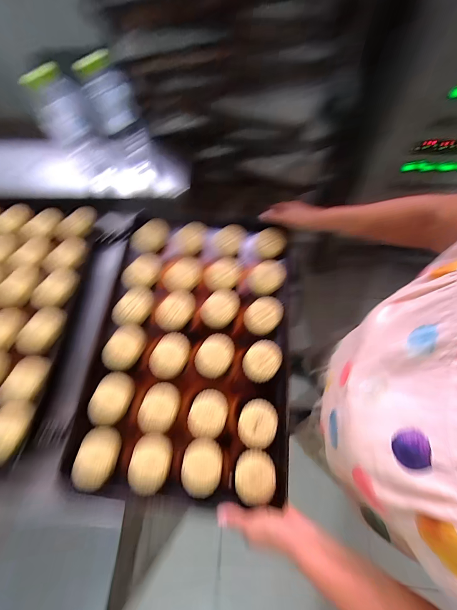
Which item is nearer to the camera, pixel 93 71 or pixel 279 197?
pixel 93 71

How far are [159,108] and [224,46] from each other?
0.734 ft

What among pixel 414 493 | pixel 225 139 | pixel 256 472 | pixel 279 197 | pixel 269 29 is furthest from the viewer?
pixel 279 197

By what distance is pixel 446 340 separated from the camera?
9.68 inches

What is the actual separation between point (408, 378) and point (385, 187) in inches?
35.74

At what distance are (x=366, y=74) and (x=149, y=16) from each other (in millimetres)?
622

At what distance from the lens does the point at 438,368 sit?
0.245 m

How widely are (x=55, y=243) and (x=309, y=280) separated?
1.273 meters

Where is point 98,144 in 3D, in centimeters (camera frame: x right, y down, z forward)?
(-29.2, -36.1, 59.9)

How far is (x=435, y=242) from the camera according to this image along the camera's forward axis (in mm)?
441

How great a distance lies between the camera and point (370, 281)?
5.003 feet

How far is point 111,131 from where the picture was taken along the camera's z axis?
57.4 centimetres

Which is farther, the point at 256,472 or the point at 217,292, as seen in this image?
the point at 217,292

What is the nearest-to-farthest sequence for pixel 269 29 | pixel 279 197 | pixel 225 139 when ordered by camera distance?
pixel 269 29
pixel 225 139
pixel 279 197

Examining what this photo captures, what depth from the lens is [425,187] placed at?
0.920 m

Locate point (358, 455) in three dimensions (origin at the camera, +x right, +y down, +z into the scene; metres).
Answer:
(0.138, 0.159, 0.282)

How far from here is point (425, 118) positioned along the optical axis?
28.38 inches

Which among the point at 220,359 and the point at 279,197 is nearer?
the point at 220,359

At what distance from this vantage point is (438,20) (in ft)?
2.345

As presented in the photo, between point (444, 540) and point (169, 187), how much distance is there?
809 millimetres

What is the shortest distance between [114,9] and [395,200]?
30.40 inches

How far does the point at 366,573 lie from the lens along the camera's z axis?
33.1cm

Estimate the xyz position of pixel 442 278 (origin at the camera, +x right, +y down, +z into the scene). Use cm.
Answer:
(21.6, -2.7, 26.8)
